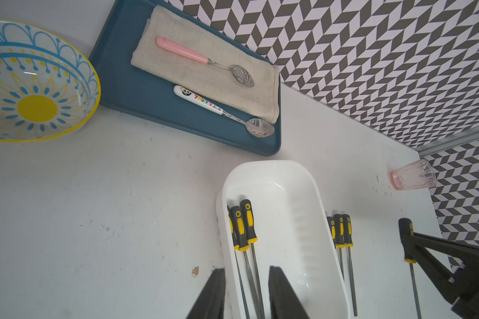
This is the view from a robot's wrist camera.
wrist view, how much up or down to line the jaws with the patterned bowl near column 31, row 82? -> 8 centimetres up
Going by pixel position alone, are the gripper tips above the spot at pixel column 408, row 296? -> Yes
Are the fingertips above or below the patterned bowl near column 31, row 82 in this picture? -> Below
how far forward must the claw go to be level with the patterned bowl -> About 18 centimetres
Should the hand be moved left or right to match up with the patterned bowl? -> Left
